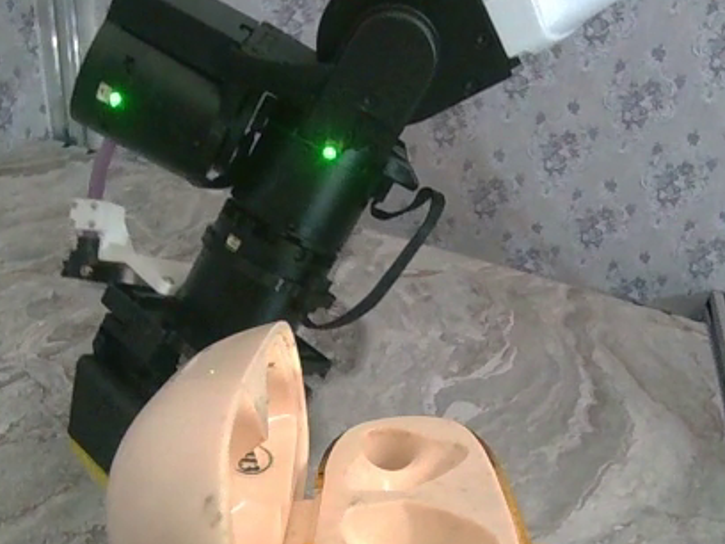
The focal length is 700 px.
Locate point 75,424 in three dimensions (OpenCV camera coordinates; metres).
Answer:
(-0.127, 0.068, 0.312)

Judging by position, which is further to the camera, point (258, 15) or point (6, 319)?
point (258, 15)

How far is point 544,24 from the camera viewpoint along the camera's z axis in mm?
260

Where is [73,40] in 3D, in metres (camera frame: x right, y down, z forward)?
(-0.307, -0.246, 0.786)

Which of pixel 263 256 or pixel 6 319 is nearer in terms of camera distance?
pixel 263 256

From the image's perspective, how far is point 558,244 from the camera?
0.73 meters

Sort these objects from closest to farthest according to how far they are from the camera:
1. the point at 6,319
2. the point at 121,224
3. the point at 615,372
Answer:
the point at 121,224 < the point at 6,319 < the point at 615,372

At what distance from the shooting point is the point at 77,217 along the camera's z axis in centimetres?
35.2

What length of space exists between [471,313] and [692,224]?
0.866 ft

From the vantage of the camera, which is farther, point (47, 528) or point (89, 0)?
point (89, 0)

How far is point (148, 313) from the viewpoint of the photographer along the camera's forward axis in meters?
0.30

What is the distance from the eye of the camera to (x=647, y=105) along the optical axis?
25.47 inches

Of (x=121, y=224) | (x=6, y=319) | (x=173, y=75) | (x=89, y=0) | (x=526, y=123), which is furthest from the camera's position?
(x=89, y=0)

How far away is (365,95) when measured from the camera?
262 mm

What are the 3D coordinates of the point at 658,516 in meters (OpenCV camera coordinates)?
(0.190, 0.157, 0.424)

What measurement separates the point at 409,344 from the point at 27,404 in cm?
26.8

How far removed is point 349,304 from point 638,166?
32.3cm

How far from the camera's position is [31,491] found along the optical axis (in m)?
0.38

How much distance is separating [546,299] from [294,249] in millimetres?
386

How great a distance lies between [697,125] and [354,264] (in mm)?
345

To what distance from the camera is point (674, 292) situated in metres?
0.72

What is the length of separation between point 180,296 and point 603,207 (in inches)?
19.97

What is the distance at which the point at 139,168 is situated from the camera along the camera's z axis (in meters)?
0.75
